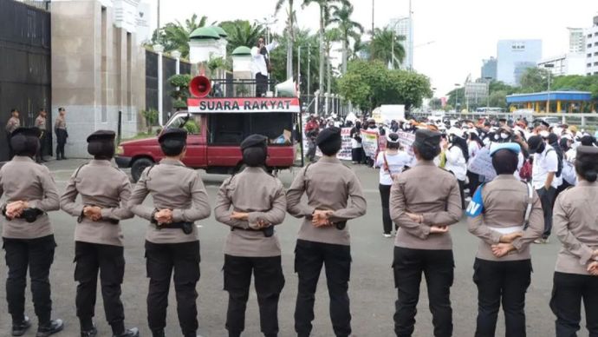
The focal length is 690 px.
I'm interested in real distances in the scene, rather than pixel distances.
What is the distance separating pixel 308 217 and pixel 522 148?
7448 millimetres

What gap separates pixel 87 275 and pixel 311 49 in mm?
68427

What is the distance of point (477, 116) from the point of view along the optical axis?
55.5m

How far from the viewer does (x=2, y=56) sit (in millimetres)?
19531

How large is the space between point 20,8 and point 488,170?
1550cm

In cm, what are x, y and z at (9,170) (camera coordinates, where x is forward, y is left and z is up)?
(596, 252, -2)

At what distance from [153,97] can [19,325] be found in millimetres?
24589

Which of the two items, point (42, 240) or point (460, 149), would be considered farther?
point (460, 149)

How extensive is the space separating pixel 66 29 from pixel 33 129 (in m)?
17.5

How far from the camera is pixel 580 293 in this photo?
5047 millimetres

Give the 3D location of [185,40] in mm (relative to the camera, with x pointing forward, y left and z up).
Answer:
(52031, 8588, 9707)

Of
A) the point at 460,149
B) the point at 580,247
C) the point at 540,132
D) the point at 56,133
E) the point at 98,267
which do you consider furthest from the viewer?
the point at 56,133

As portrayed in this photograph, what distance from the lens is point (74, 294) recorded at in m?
7.24

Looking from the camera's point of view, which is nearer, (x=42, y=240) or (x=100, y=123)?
(x=42, y=240)

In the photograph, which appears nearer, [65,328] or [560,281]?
[560,281]

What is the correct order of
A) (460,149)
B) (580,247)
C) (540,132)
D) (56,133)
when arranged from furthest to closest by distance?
(56,133), (540,132), (460,149), (580,247)

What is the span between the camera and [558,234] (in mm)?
5074

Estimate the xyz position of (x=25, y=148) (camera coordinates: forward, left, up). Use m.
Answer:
(5.99, 2.39, 0.17)

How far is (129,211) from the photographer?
18.5 ft

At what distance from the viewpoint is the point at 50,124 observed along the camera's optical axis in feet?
75.4

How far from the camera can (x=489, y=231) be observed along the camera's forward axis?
5172 mm

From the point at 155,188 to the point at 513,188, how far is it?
2797mm

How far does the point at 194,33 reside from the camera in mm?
36125
